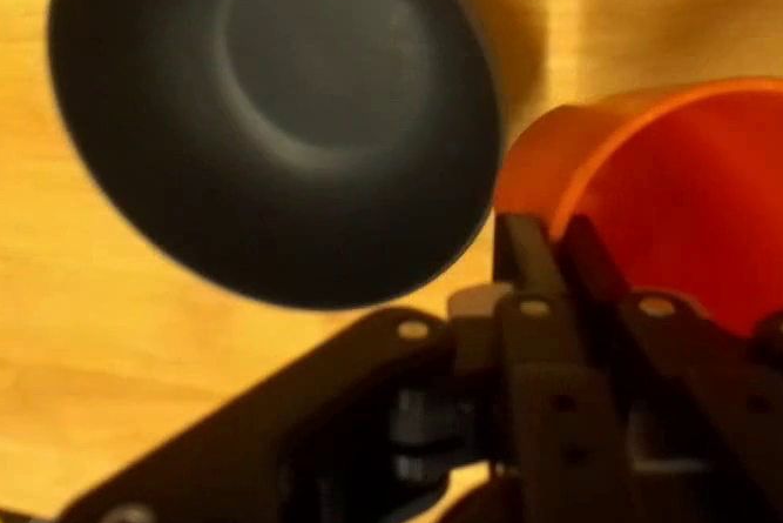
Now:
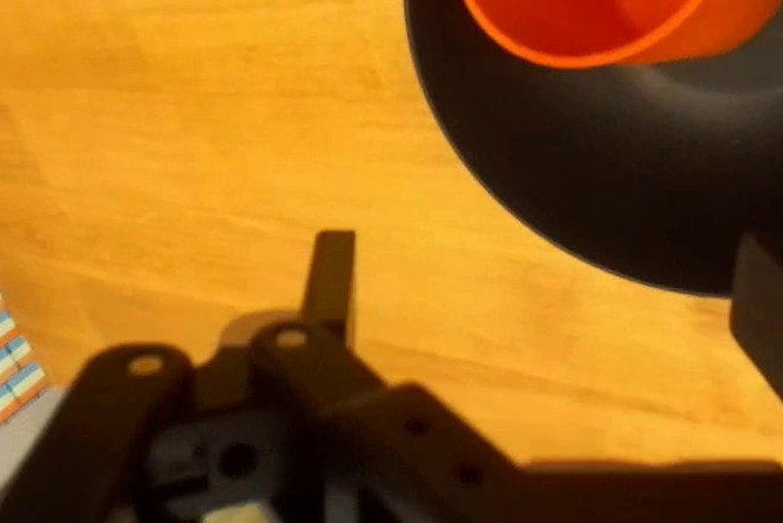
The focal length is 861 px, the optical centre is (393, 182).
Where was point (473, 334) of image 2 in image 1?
[142, 352]
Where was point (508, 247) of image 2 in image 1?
[168, 269]
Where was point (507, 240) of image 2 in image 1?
[167, 263]
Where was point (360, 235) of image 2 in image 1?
[31, 262]
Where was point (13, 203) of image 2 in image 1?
out of view
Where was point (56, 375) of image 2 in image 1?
out of view
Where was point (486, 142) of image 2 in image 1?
[123, 174]
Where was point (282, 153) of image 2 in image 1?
out of view
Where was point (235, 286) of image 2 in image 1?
out of view
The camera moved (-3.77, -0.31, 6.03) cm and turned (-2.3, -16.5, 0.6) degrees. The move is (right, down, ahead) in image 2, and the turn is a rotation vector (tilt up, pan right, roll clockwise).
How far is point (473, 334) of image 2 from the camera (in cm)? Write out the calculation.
In image 1: (142, 352)
Lens distortion: small
With the camera's turn undone = (142, 352) rotated by (2.3, 16.5, -0.6) degrees = (399, 311)
Shift in x = 399 − 473 = -74 px
Pixels from centre = 399 − 393 = 6 px
Depth = (focal length × move right − pixels from centre × move ahead) / shift = (861 × (-3.77) − 6 × 6.03) / (-74) = (-3245.97 − 36.18) / (-74) = -3282.15 / (-74) = 44.4 cm
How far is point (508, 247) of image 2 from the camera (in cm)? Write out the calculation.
In image 1: (168, 269)
Lens distortion: small
With the camera's turn undone = (168, 269) rotated by (2.3, 16.5, -0.6) degrees = (422, 233)
Shift in x = 422 − 508 = -86 px
Pixels from centre = 422 − 393 = 29 px
Depth = (focal length × move right − pixels from centre × move ahead) / shift = (861 × (-3.77) − 29 × 6.03) / (-86) = (-3245.97 − 174.87) / (-86) = -3420.84 / (-86) = 39.8 cm
